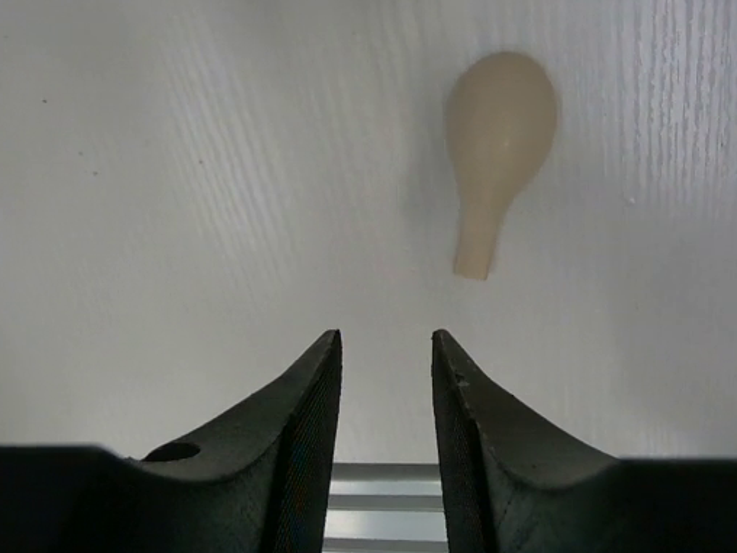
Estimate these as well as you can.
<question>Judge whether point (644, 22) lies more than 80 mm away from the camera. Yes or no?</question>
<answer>yes</answer>
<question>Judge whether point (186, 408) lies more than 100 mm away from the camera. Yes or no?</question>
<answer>yes</answer>
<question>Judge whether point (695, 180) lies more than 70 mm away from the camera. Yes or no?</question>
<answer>yes</answer>
